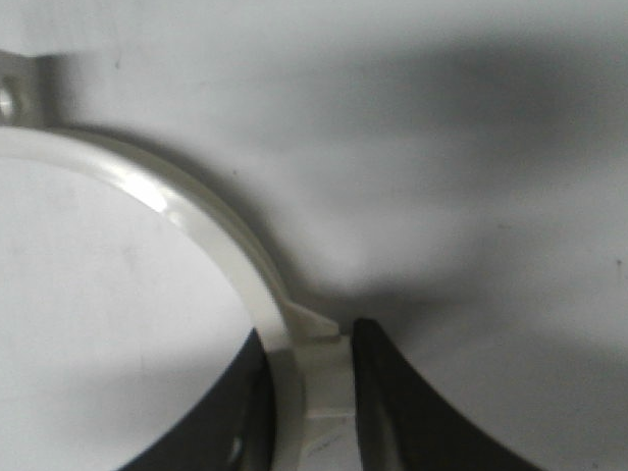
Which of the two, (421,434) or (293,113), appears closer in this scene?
(421,434)

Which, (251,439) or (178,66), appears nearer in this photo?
(251,439)

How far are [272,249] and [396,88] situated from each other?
49 mm

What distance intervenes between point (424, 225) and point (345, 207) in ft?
0.067

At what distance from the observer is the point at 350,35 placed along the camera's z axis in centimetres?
11.7

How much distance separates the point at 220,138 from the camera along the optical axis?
121 millimetres

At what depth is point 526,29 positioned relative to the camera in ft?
0.386

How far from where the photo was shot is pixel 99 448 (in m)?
0.135

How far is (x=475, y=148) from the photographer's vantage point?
0.122 metres

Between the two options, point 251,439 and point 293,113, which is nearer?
point 251,439

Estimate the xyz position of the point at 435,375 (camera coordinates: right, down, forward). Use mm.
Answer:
(32, 36, 132)

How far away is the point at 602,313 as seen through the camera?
0.426ft

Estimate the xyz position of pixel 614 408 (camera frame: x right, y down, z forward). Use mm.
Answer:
(79, 45, 134)

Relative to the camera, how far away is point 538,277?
0.128 m

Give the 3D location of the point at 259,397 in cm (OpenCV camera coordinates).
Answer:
(-0.9, 2.7, 8.3)

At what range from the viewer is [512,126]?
4.78 inches

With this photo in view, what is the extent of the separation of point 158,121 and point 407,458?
9.2 centimetres

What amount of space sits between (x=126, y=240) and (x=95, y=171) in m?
0.026

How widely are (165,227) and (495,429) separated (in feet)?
0.331

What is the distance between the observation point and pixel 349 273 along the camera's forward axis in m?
0.127

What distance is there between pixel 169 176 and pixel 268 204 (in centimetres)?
2.6
